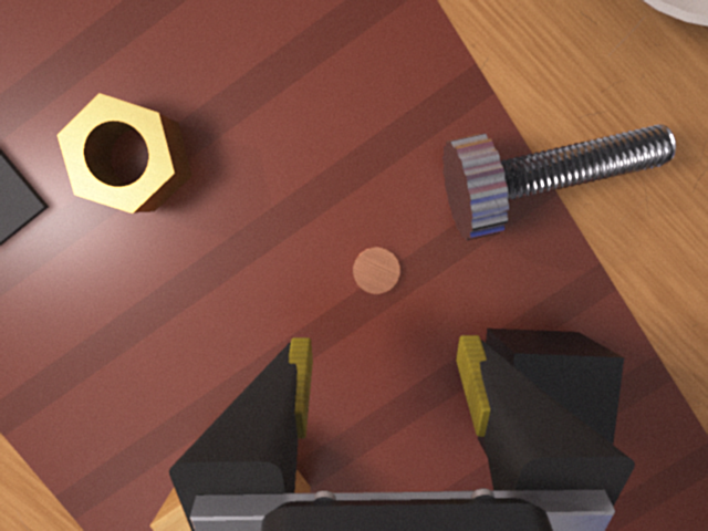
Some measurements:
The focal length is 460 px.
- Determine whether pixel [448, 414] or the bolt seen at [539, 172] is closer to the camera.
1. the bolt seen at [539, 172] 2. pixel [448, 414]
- 1. the bolt seen at [539, 172]
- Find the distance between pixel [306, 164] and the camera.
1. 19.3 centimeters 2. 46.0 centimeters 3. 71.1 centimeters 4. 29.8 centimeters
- 1. 19.3 centimeters
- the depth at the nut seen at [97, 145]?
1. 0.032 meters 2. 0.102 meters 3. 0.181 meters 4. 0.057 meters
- 3. 0.181 meters
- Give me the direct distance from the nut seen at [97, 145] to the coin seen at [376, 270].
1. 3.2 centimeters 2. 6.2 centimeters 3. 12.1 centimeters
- 3. 12.1 centimeters
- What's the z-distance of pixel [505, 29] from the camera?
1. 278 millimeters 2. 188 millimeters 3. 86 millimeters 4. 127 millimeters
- 2. 188 millimeters
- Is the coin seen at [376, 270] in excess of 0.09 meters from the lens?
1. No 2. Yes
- 2. Yes
